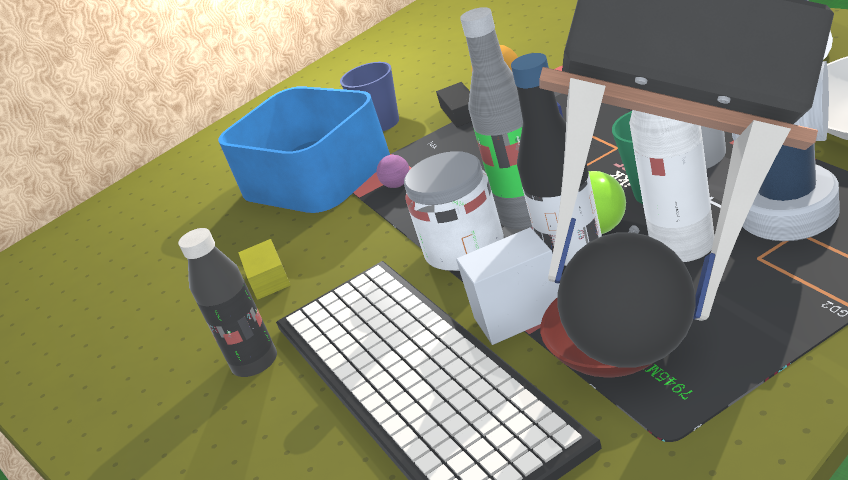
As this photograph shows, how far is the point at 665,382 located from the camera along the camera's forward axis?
77.3 centimetres

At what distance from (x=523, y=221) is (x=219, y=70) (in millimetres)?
665

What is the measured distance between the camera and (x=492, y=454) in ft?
2.426

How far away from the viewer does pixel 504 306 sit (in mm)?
850

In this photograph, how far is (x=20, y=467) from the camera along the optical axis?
55.31 inches

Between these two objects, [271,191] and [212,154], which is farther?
[212,154]

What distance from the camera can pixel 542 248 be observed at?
843 mm

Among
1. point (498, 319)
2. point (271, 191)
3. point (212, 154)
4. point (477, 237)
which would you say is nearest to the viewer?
point (498, 319)

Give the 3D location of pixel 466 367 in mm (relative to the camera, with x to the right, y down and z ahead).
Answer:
(37, 111, 830)

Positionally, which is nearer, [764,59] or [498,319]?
[764,59]

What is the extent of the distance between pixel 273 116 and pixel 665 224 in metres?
0.599

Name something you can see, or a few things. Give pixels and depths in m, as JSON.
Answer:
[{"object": "block", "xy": [509, 284], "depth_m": 0.841}, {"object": "cup", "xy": [377, 89], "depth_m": 1.252}]

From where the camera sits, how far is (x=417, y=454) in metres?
0.761

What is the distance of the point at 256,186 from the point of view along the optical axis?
1.193m

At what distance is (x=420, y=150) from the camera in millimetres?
1213

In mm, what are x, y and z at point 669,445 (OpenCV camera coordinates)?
(186, 156, 722)

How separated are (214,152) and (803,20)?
110.3cm

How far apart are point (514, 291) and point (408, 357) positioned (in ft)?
0.371
